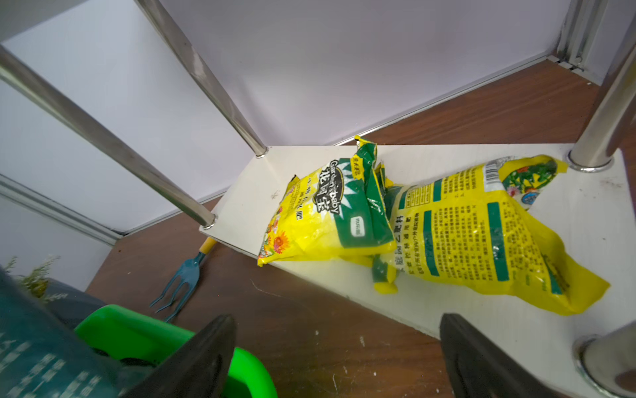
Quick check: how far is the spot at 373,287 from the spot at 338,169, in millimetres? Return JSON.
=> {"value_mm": 108}
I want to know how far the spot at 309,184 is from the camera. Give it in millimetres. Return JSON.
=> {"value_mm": 224}
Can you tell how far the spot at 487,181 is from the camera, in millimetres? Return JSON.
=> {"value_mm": 143}
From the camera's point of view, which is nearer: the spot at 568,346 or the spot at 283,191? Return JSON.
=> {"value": "spot at 568,346"}
